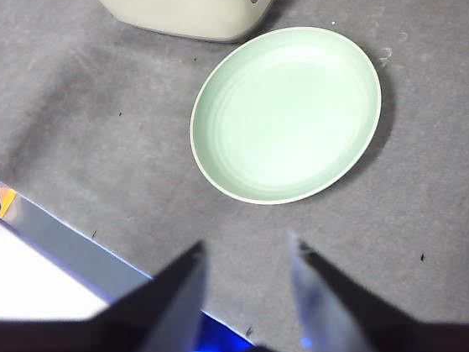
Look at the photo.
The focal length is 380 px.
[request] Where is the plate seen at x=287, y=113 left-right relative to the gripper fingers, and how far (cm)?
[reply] right 3.8
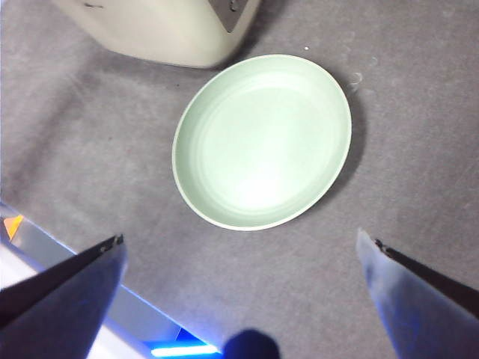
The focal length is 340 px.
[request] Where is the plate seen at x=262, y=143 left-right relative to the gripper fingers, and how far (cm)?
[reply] right 1.9
